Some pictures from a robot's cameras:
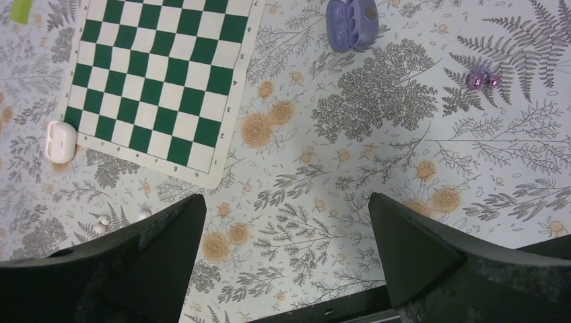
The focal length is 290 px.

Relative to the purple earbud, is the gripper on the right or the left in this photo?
left
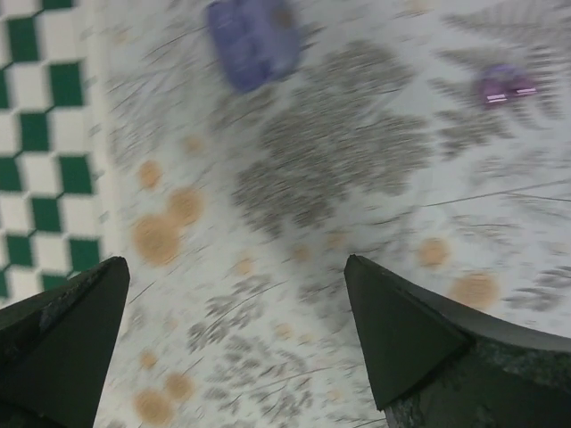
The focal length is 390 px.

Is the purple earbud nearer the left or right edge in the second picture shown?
right
